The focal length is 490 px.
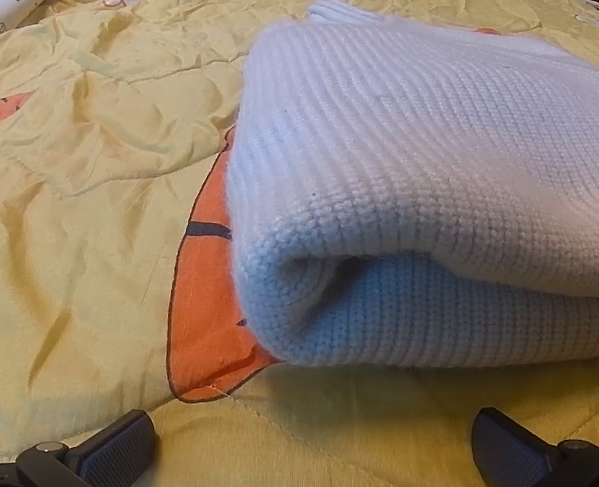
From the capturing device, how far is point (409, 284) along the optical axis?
0.144 meters

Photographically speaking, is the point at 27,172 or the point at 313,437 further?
the point at 27,172

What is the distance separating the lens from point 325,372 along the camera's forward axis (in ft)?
0.515

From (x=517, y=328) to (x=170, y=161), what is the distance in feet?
0.613

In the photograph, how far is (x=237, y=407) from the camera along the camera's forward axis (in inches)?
5.82

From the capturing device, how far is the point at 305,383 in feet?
0.505

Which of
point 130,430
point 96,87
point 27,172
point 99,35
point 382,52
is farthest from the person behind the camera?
point 99,35

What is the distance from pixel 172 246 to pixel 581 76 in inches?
8.02

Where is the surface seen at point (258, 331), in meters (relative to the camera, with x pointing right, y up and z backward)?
(-0.011, -0.024, -0.135)

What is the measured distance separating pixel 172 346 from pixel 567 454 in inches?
5.00

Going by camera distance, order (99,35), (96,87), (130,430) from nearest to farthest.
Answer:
(130,430) < (96,87) < (99,35)

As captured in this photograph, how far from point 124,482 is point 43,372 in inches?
2.46

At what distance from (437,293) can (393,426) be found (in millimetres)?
43

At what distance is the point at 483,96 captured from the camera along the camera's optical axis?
0.540ft

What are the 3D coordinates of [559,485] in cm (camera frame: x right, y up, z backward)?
(4.7, -4.2, -7.1)

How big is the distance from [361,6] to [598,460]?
1.651ft

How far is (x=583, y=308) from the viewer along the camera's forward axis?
139 mm

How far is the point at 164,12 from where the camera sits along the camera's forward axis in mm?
466

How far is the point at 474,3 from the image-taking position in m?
0.512

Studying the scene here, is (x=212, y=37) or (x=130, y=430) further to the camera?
(x=212, y=37)

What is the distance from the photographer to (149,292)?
0.597 ft

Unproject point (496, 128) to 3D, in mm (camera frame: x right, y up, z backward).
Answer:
(67, 41, -158)

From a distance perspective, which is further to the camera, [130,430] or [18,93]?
[18,93]
